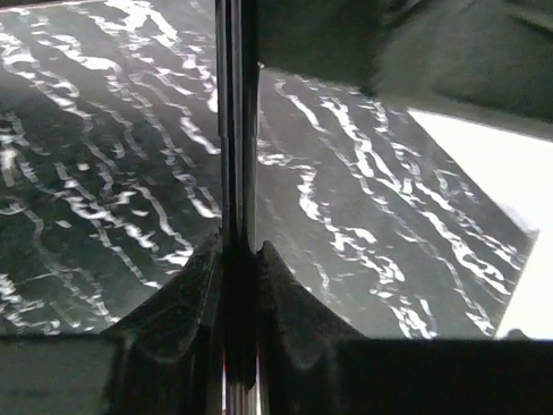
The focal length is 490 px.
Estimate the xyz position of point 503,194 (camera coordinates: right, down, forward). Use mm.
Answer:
(324, -19, 717)

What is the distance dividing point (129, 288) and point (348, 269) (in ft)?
0.782

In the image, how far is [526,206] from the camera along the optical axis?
0.723 m

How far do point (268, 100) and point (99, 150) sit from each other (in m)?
0.215

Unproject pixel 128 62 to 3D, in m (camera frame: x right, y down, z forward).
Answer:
(-0.160, -0.156, 0.514)

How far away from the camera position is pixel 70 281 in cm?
40.7

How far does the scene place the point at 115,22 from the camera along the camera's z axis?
52.6 cm

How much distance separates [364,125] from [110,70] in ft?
1.063

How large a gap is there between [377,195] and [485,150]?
20.3cm

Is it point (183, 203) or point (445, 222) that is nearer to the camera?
point (183, 203)

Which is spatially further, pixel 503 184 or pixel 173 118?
pixel 503 184

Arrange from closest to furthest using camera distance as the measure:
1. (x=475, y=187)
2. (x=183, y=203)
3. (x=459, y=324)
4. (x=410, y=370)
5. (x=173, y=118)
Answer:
(x=410, y=370)
(x=183, y=203)
(x=173, y=118)
(x=459, y=324)
(x=475, y=187)

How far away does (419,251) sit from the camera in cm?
60.5

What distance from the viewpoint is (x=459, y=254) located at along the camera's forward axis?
0.633m

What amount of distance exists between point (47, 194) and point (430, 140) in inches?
19.82

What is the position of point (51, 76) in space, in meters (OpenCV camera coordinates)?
(-0.223, -0.130, 0.467)

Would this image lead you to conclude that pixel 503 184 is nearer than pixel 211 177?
No

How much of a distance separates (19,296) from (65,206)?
8.6cm

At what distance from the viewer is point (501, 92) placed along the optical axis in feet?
0.376

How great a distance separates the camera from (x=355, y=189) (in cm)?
59.4

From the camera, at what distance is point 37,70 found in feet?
1.516

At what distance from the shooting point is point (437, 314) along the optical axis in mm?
580

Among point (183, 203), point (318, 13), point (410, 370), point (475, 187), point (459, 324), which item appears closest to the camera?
point (410, 370)
